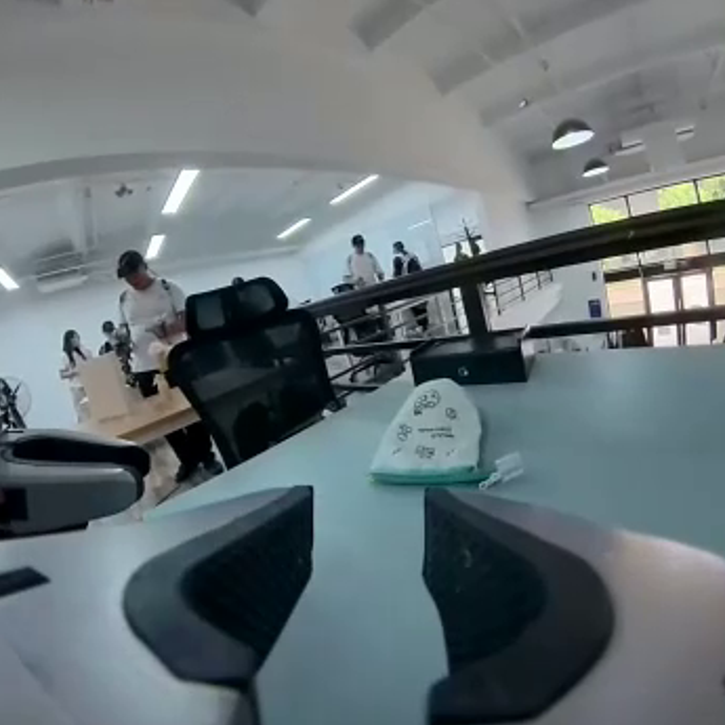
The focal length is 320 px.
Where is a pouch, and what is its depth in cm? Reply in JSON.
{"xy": [429, 429], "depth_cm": 43.6}
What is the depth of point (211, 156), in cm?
191.1
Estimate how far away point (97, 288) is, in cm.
423.7
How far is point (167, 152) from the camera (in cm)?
167.4
